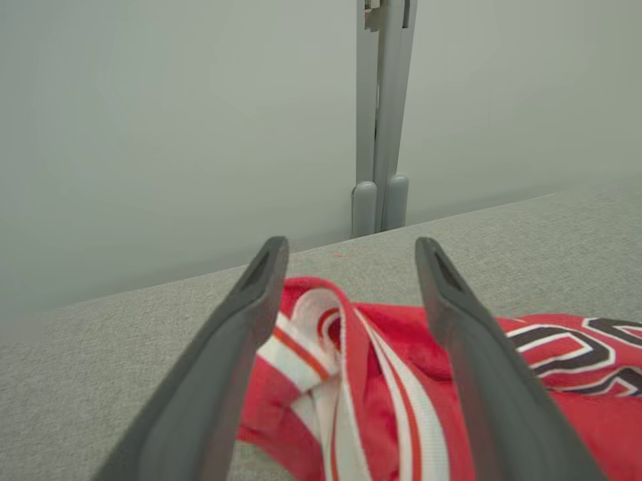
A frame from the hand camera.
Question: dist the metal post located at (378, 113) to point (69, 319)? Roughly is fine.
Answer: Around 42 centimetres.

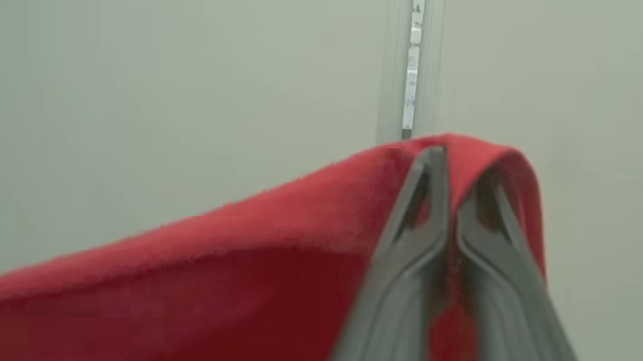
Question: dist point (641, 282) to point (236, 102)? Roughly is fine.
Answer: Around 60 centimetres.

